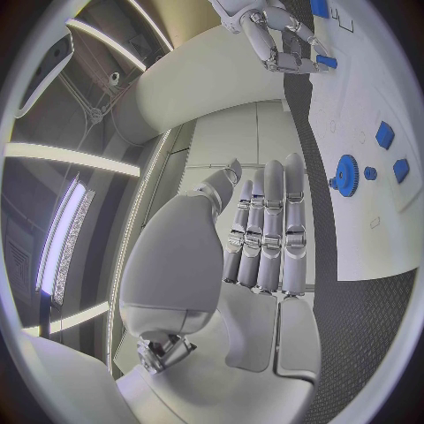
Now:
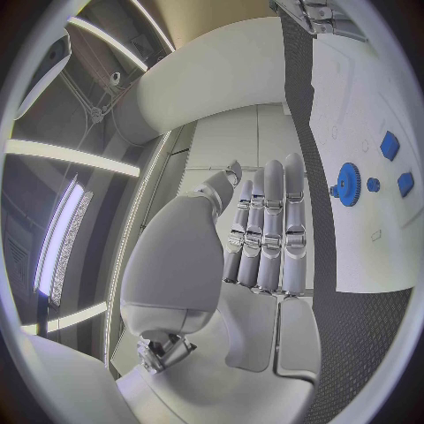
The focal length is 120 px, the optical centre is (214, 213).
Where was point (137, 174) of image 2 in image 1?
[137, 174]
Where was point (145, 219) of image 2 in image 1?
[146, 218]
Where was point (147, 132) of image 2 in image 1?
[146, 132]
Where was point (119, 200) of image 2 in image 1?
[120, 201]
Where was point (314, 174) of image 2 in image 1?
[313, 168]
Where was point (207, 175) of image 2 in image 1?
[206, 173]
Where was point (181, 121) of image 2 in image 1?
[180, 120]
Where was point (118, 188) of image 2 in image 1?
[119, 188]
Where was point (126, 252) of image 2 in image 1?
[128, 251]
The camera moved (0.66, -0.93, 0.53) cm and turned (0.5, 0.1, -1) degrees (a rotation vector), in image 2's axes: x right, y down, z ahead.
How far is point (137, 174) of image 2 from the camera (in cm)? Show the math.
Match in image 1: (137, 174)
Lens distortion: too large to triangulate
Estimated depth ≈ 118.1 cm
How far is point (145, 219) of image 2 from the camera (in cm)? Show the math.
Match in image 1: (146, 218)
Lens distortion: too large to triangulate
Estimated depth ≈ 148.9 cm
